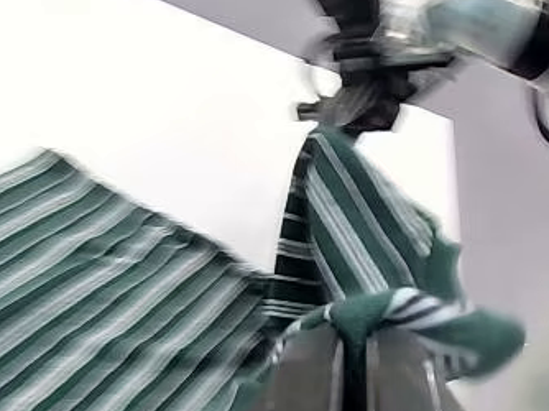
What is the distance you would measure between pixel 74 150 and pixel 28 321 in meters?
0.182

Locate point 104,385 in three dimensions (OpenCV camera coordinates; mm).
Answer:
(-96, 103, 285)

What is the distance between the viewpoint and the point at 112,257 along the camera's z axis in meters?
0.366

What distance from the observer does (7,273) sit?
33.5cm

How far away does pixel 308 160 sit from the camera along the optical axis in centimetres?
15.2

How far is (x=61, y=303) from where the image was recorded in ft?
1.071

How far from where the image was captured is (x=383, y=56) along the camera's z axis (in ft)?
1.342

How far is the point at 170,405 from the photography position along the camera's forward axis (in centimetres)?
28.2

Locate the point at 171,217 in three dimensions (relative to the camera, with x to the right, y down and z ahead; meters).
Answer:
(-0.081, 0.011, 0.414)

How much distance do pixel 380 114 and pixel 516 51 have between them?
0.117m

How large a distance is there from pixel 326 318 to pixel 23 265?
0.310 meters

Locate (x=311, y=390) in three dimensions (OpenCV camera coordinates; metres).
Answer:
(0.005, 0.026, 0.067)

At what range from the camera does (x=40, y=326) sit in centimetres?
30.9

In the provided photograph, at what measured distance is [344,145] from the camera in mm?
149

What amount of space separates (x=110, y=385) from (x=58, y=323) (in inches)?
2.21

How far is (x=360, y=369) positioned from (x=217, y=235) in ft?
1.118

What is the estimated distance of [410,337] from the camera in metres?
0.076

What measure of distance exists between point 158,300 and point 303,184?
0.221 m
